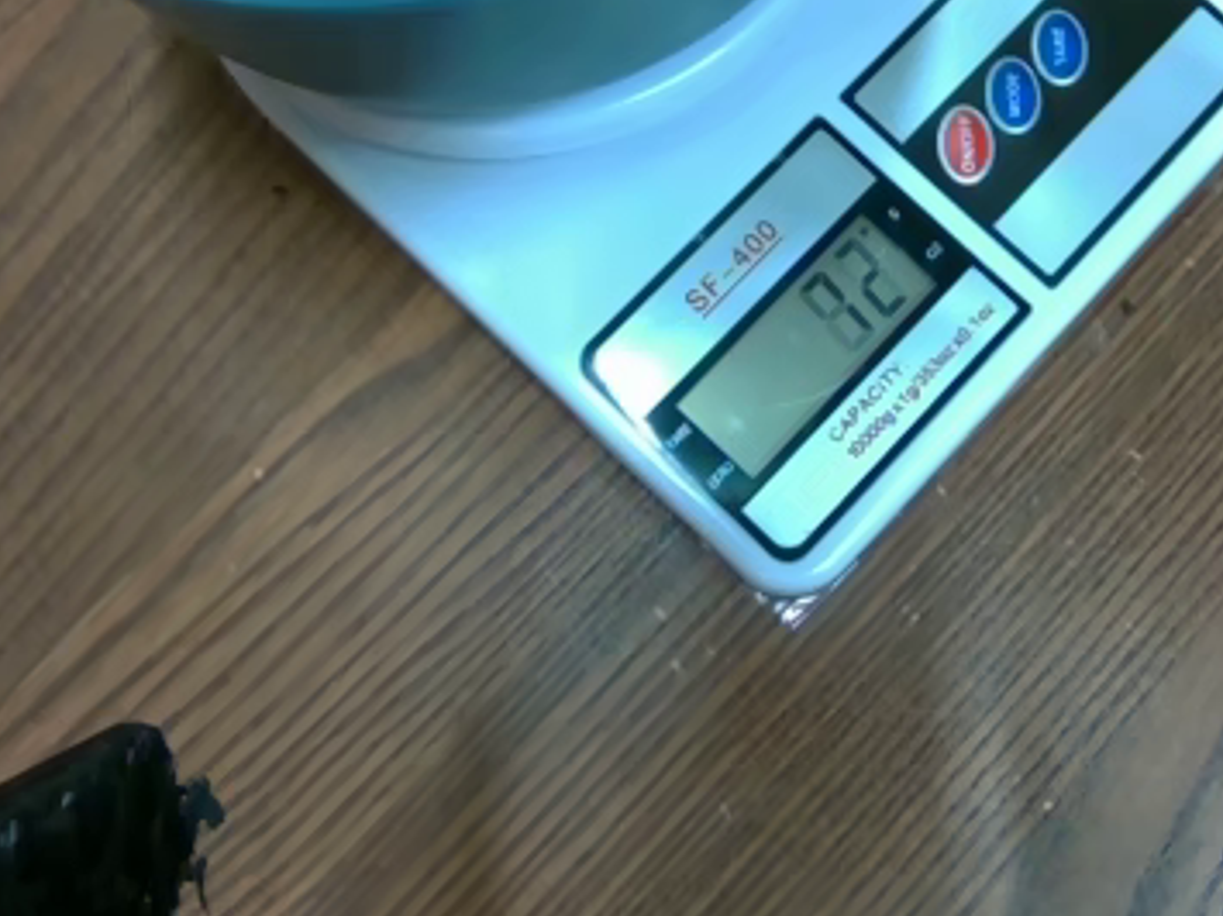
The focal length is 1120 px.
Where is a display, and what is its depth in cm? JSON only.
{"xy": [856, 290], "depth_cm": 21.2}
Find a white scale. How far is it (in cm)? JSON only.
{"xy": [780, 242], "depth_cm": 21.3}
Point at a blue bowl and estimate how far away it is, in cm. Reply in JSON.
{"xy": [490, 43], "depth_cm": 15.6}
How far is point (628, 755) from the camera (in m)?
0.209
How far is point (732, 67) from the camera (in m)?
0.218
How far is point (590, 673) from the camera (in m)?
0.214
